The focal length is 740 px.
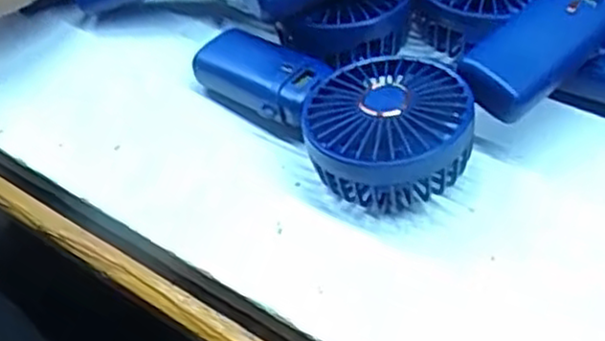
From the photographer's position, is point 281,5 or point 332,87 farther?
point 281,5

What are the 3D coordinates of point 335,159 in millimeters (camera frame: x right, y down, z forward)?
(16, -5, 364)

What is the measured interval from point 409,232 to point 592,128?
126 millimetres

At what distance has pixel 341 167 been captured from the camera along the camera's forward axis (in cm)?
36.4

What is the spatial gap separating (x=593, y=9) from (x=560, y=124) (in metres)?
0.066

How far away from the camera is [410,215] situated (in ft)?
1.262

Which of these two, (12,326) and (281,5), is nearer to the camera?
(281,5)

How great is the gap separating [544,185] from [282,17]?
181 millimetres

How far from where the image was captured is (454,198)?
0.389 metres

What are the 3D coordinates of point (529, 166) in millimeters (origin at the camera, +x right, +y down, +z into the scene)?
(122, -2, 399)

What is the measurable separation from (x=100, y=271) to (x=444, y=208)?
0.197m

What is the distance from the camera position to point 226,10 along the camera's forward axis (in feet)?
1.760

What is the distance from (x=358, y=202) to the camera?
385 millimetres

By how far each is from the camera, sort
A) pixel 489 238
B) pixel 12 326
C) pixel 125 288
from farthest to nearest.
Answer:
pixel 12 326 → pixel 125 288 → pixel 489 238

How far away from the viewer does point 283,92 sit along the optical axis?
42.1cm

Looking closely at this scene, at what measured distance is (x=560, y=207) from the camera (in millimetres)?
375

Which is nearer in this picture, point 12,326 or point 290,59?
point 290,59

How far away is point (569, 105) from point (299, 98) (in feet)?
0.511

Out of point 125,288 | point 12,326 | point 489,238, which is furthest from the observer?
point 12,326

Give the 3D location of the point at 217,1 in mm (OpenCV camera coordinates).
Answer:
(-62, -124, 542)

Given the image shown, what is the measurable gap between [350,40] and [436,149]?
4.85 inches

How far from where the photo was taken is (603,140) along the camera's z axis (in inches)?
16.00

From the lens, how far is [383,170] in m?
0.353
